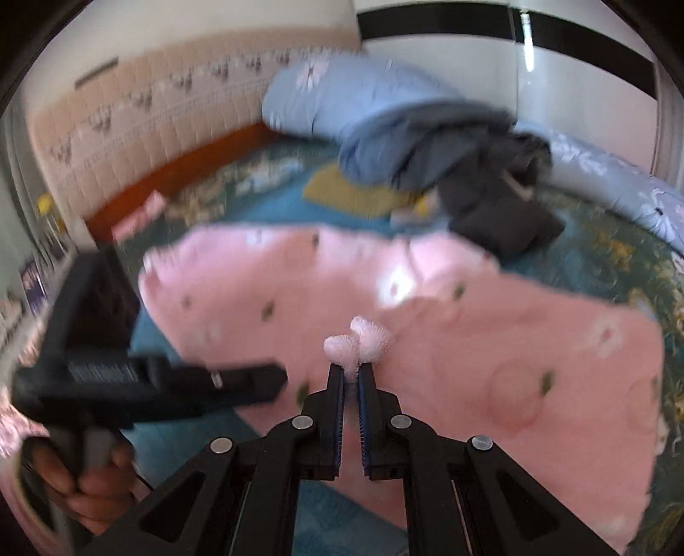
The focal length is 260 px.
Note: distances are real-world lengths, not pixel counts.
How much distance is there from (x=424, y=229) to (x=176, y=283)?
34.6 centimetres

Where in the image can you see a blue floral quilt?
(620,193)

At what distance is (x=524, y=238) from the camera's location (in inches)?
9.28

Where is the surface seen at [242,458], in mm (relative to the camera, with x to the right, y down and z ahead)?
(-32, 49, 66)

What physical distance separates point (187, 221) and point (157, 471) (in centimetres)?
57.3

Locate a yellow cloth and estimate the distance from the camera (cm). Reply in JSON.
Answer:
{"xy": [355, 197], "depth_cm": 41.6}

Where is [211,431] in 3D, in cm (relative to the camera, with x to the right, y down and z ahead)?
(-11.6, 11.2, 18.5)

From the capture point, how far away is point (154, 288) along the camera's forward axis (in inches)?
12.27

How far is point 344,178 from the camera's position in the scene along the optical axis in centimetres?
46.0

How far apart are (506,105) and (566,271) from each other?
5.105 ft

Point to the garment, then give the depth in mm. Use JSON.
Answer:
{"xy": [470, 342], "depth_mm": 173}

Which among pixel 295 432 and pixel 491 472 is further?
pixel 295 432

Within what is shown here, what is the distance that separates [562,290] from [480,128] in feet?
0.830

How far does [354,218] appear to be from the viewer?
39.2 centimetres

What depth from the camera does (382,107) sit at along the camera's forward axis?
64.0 cm

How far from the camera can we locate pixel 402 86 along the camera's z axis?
0.667 meters

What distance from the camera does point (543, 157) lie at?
0.323m

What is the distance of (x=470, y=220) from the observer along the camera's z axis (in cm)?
26.7

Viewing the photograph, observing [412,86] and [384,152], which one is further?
[412,86]

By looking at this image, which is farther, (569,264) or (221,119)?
(221,119)
